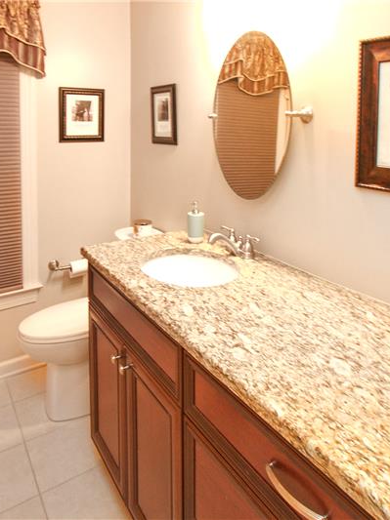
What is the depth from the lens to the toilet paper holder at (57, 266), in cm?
278.7
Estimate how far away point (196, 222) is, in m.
2.012
